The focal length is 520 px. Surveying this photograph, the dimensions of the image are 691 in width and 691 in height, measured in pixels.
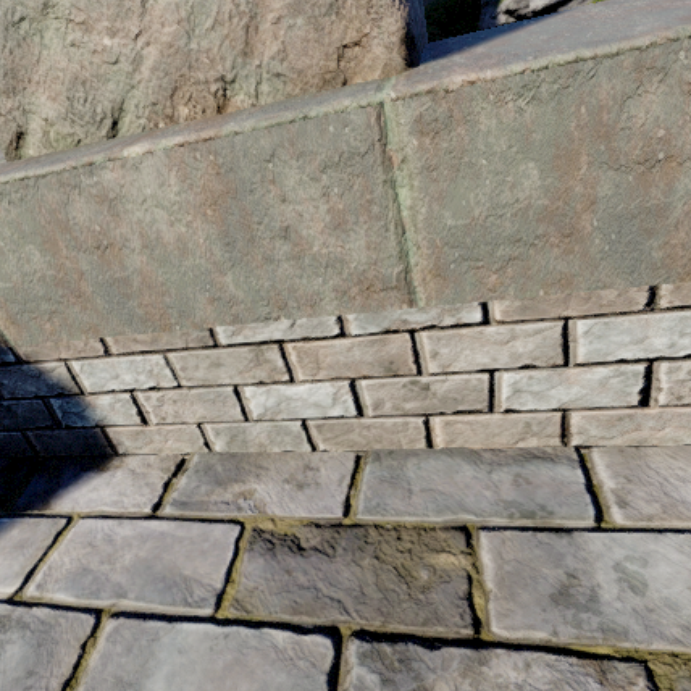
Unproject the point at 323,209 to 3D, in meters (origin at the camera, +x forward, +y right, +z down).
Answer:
(1.22, -0.05, -0.33)

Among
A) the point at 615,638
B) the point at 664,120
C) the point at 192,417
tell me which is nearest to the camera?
the point at 664,120

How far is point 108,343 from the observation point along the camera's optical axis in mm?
1600

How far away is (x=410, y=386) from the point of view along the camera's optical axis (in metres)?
1.52

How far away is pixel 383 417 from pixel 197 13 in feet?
4.05

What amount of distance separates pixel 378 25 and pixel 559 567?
136cm

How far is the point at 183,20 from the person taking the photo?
1.25 metres

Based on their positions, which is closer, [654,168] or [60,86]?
[654,168]

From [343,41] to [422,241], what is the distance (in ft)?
1.81

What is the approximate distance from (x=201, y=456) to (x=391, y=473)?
0.68 m

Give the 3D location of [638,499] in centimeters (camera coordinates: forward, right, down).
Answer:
(139, 73, 38)

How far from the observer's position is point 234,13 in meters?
1.23

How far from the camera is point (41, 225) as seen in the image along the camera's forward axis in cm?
137

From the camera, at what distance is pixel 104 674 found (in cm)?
128

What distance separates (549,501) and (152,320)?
120cm

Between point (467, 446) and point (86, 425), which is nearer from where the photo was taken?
point (467, 446)

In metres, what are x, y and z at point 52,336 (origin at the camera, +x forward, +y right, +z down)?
(1.61, -0.95, -0.03)

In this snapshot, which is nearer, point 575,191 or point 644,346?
point 575,191

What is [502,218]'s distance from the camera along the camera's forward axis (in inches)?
46.3

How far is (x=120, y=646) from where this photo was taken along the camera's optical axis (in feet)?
4.35

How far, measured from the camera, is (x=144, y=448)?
188cm

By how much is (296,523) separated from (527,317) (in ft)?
2.86

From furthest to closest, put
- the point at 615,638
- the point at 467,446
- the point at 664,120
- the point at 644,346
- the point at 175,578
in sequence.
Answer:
1. the point at 467,446
2. the point at 175,578
3. the point at 644,346
4. the point at 615,638
5. the point at 664,120
